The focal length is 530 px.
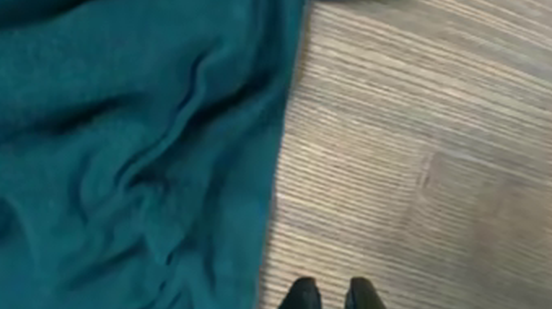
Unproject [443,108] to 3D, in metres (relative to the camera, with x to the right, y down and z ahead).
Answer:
(0.074, -0.020, 0.225)

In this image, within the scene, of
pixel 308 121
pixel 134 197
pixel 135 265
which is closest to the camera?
pixel 134 197

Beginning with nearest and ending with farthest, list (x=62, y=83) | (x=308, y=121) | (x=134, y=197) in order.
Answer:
(x=62, y=83), (x=134, y=197), (x=308, y=121)

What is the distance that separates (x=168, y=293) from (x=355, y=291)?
11.8 centimetres

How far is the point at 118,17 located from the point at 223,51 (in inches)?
1.23

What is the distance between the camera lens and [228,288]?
0.662 feet

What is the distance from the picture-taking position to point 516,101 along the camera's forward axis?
22.8 centimetres

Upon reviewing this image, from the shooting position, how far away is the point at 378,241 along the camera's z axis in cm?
22.5

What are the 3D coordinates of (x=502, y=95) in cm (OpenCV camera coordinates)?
(10.2, -2.7, 22.7)

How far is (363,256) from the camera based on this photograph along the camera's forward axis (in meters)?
0.225

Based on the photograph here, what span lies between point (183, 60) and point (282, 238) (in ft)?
0.309

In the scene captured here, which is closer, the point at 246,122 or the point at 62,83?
the point at 62,83

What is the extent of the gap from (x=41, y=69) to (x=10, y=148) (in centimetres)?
3.0

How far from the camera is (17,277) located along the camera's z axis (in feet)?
0.635

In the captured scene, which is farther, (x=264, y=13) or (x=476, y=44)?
(x=476, y=44)

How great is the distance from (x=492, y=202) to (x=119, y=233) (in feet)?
0.507

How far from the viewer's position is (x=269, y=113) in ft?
0.685

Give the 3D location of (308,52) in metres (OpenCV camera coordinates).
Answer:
(0.014, -0.043, 0.220)

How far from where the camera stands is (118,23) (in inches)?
6.06

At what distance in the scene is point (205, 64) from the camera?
0.162 meters

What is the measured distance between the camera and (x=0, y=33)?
0.484 ft

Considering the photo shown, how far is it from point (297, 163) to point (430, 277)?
3.02 inches

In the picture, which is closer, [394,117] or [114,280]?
[114,280]
